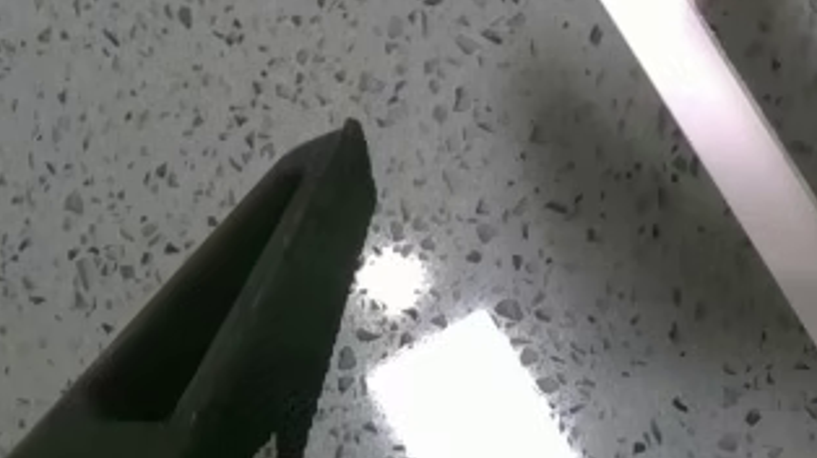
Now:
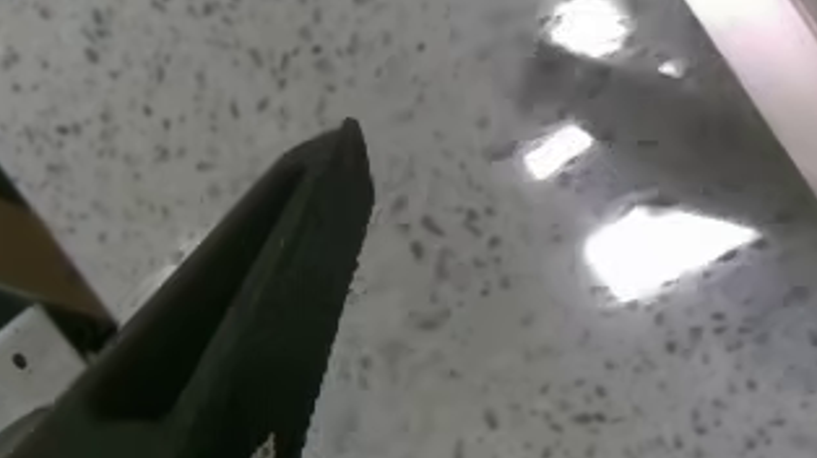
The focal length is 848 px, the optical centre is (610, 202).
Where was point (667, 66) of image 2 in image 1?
out of view
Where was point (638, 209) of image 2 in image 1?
out of view
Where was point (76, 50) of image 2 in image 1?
out of view
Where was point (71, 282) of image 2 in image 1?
out of view
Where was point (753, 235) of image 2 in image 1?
out of view
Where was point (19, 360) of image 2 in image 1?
out of view
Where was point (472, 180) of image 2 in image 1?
out of view
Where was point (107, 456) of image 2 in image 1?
on the gripper
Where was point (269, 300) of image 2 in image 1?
on the gripper
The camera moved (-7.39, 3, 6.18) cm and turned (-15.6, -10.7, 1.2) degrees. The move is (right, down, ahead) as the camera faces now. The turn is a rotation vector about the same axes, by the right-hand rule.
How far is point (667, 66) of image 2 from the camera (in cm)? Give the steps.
Match in image 1: out of view, so can't triangulate
Depth by eye ≈ 14.6 cm
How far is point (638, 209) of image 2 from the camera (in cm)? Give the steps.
Match in image 1: out of view, so can't triangulate
Depth by eye ≈ 15.6 cm
